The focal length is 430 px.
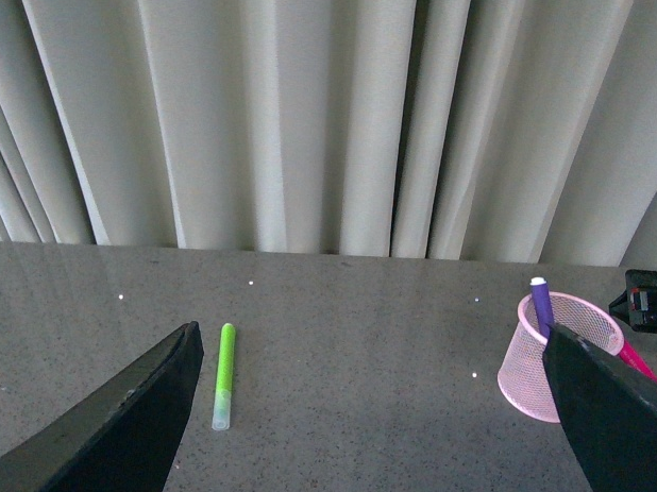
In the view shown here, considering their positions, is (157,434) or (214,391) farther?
(214,391)

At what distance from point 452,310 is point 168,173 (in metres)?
0.428

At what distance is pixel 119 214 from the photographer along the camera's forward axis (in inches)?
25.05

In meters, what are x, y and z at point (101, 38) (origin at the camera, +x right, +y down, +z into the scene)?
(-0.276, -0.252, 0.516)

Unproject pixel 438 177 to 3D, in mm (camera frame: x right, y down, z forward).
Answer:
(159, -98, 614)

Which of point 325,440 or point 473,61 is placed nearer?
point 325,440

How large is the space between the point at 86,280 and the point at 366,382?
16.01 inches

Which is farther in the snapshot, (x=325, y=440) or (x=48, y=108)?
(x=48, y=108)

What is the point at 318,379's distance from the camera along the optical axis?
446mm

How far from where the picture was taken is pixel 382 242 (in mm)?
661

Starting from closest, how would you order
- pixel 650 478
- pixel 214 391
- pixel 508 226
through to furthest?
1. pixel 650 478
2. pixel 214 391
3. pixel 508 226

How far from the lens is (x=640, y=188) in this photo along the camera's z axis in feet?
1.955

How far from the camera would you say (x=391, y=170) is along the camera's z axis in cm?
59.3

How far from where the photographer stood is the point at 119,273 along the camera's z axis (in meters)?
0.595

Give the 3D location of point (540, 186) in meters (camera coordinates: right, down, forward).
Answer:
(0.303, -0.085, 0.601)

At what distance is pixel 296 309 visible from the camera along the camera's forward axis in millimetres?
545

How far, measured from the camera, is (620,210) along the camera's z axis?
0.624 m

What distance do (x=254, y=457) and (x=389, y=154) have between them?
402 mm

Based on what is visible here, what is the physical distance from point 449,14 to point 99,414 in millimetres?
525

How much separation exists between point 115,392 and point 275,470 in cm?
32.9

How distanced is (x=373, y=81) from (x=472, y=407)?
39.1cm

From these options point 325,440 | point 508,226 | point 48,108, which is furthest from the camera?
point 508,226

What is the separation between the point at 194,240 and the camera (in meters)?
0.653
